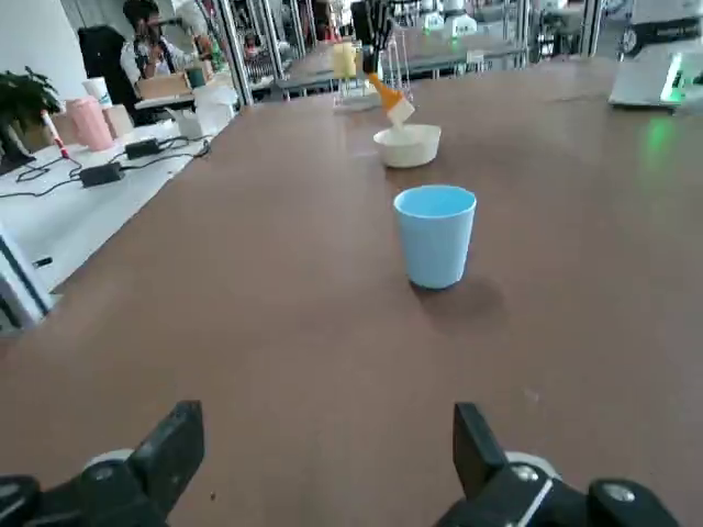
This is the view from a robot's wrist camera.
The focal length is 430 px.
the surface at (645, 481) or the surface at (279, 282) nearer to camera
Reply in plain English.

Measured from the camera, the closer of the surface at (645, 481) and the surface at (279, 282) is the surface at (645, 481).

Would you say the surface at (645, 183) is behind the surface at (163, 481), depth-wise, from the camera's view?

Yes.

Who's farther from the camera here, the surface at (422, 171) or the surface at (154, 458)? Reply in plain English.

Of the surface at (422, 171) and the surface at (154, 458), the more distant from the viewpoint is the surface at (422, 171).

